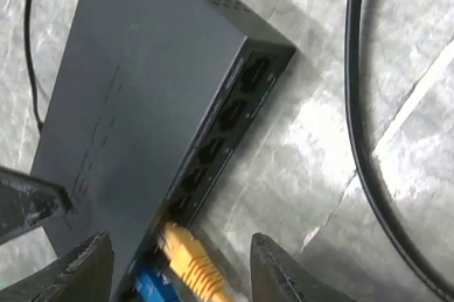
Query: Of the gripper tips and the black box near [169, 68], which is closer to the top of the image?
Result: the black box near [169, 68]
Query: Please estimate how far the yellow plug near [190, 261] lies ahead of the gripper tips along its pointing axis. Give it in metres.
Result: 0.010 m
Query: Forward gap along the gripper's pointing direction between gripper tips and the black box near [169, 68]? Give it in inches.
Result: 2.2 in
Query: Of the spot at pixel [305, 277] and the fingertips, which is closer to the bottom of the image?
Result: the spot at pixel [305, 277]
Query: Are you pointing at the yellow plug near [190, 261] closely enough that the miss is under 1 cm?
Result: nope
